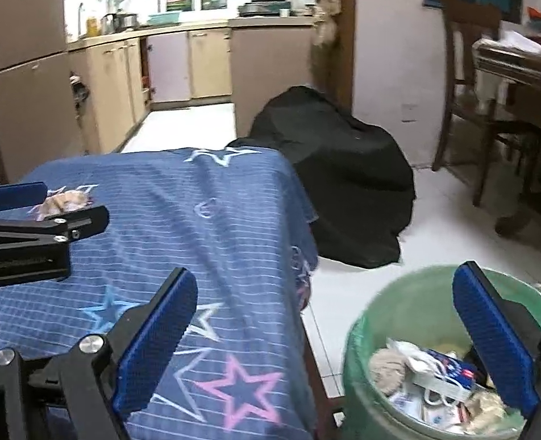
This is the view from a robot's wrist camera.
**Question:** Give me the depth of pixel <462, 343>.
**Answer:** 0.39 m

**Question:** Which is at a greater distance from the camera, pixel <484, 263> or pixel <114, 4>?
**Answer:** pixel <114, 4>

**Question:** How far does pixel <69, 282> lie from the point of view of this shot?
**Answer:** 0.36 m

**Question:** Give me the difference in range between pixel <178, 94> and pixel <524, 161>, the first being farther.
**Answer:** 1.47 m

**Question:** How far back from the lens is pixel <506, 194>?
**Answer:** 1.41 m

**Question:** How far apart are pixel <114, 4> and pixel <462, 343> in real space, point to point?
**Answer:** 3.77 m

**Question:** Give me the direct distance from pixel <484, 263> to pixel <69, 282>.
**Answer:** 1.19 m

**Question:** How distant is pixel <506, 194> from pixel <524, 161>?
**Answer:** 0.38 m

